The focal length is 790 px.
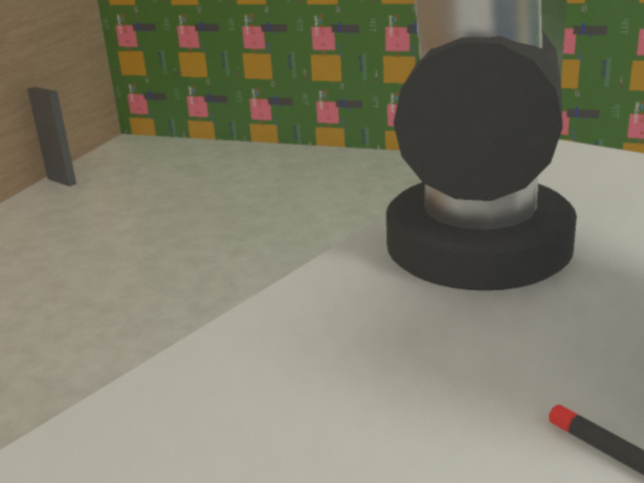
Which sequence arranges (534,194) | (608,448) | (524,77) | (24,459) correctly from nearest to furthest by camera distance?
(608,448)
(24,459)
(524,77)
(534,194)

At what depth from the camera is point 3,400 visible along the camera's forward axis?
6.200 ft

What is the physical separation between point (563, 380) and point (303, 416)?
0.150 meters

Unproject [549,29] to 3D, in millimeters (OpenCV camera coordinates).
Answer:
(601, -560, 2084)

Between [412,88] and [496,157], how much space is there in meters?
0.071

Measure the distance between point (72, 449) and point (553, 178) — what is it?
0.487 m

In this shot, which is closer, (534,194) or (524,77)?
(524,77)

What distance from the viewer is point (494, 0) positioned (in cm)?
48.6

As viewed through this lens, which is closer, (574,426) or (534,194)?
(574,426)

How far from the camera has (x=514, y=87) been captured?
0.486m

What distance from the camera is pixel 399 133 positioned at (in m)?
0.518

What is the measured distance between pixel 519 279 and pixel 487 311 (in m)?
0.038

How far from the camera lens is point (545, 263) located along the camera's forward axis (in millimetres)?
540

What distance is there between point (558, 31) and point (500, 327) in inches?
71.83

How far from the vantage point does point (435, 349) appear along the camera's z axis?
0.483 meters

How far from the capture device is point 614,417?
0.417m

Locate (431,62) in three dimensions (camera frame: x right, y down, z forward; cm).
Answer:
(6.9, -11.2, 49.2)

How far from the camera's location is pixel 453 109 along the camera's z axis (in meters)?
0.502

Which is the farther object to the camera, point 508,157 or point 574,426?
point 508,157

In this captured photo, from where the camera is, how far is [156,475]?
0.397m

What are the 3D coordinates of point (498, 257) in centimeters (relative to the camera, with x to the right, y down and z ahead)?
(11.9, 1.1, 52.8)

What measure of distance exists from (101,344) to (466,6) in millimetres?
1790

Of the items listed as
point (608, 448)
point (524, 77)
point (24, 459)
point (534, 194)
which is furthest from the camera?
point (534, 194)
